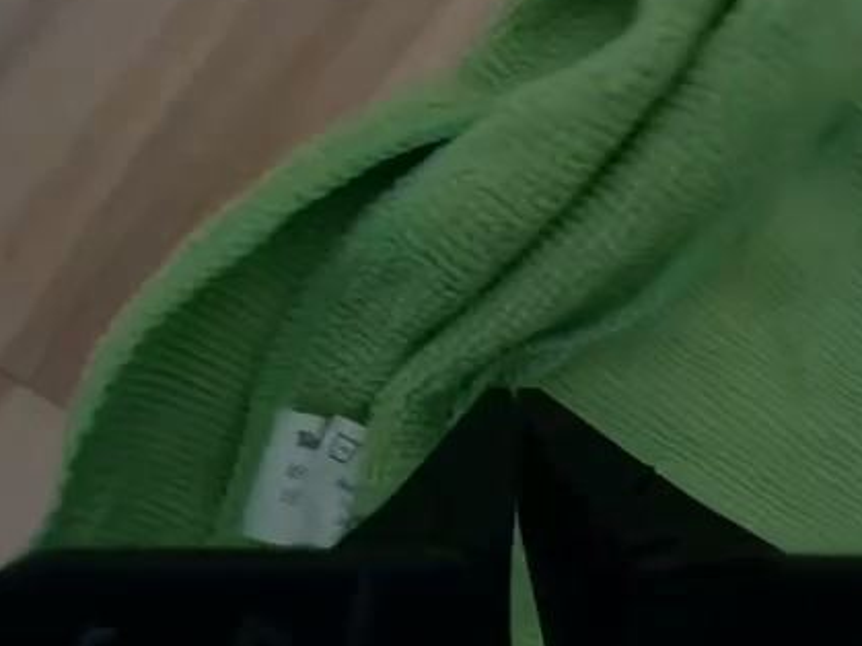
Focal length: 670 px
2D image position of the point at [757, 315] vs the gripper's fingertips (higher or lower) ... higher
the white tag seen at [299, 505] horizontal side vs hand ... left
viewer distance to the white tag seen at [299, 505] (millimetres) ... 109
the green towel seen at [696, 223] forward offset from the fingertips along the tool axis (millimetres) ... 12
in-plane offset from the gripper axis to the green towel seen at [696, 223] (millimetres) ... 28 right / 32 up
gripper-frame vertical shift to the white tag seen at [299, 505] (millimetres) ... 12 down
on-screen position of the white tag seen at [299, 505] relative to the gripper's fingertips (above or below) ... below
